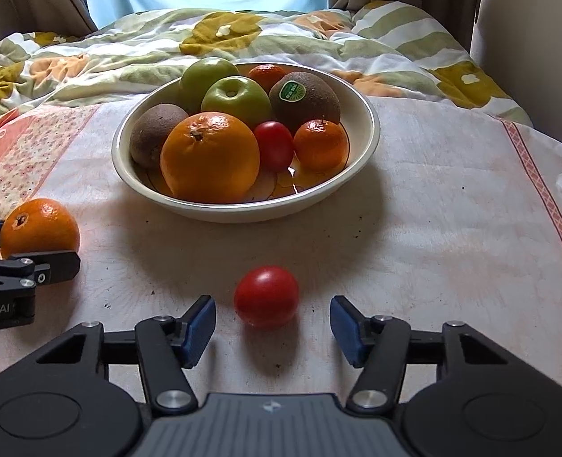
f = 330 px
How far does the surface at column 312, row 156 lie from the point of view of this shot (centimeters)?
21.8 cm.

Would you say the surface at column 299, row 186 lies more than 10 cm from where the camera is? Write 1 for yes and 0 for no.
1

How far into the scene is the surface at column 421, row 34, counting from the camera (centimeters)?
81.8 cm.

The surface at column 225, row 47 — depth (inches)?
31.0 in.

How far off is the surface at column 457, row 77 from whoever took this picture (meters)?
0.710 m.

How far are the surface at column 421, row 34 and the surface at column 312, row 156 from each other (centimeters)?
90.2 cm.

